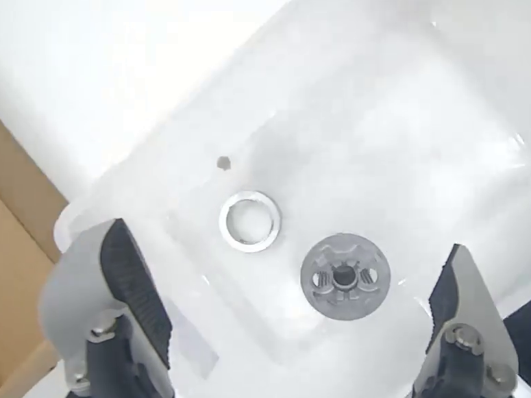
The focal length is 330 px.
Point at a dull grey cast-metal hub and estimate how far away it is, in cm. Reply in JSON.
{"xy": [345, 271], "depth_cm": 20.4}
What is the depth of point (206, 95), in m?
0.189
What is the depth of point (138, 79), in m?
0.266
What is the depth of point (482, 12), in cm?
22.5
